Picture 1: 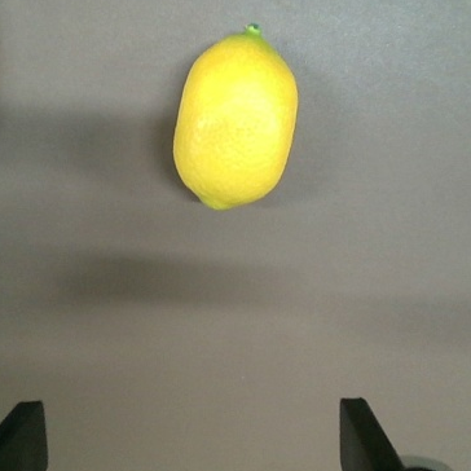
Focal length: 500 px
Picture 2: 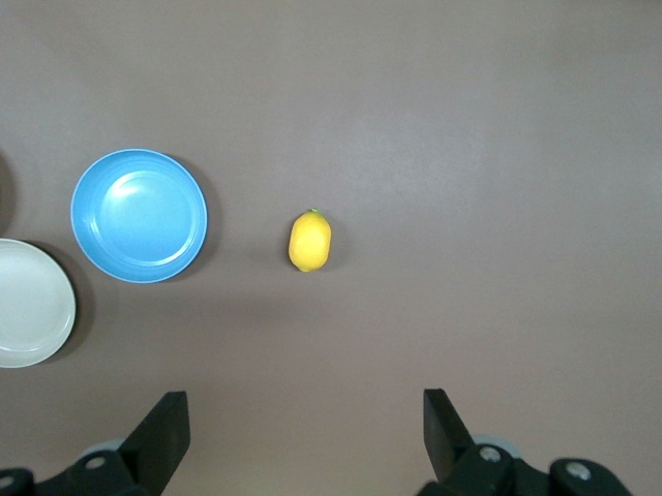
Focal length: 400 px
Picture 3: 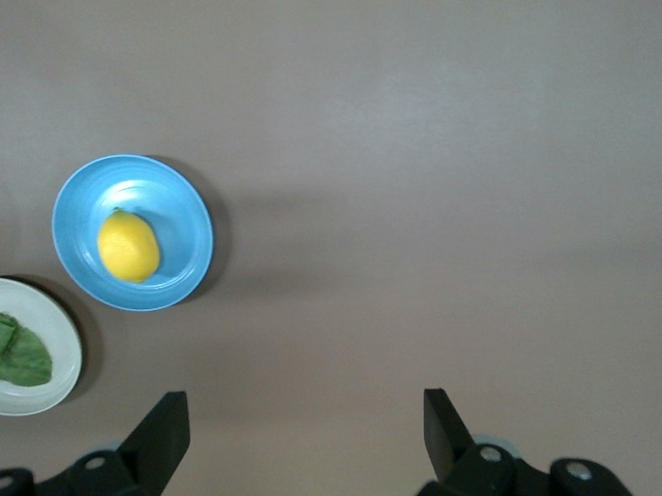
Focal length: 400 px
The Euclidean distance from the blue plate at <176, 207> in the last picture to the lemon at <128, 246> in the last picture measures 7.7cm.
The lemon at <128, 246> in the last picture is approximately 8.1cm in width.
